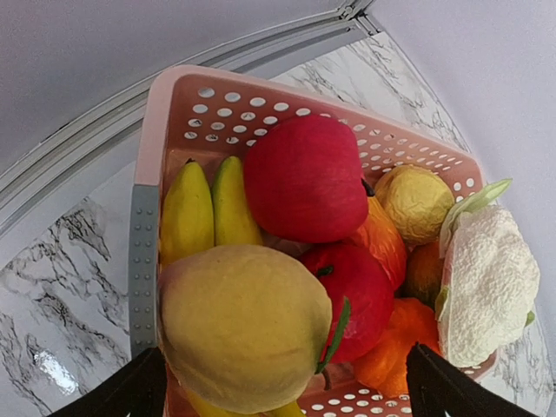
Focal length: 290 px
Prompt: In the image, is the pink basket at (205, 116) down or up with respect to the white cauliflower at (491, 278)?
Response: up

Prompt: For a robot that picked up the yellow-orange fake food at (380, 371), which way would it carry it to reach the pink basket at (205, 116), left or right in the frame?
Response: left

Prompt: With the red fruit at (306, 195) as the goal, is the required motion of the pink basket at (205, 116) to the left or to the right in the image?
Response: right

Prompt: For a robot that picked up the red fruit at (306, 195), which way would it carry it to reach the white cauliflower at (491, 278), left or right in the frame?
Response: right

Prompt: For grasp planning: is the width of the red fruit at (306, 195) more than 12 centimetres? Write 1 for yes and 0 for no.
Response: 0

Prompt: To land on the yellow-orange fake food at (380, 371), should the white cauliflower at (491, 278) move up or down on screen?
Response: down

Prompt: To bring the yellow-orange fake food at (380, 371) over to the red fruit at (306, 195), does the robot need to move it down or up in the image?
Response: up

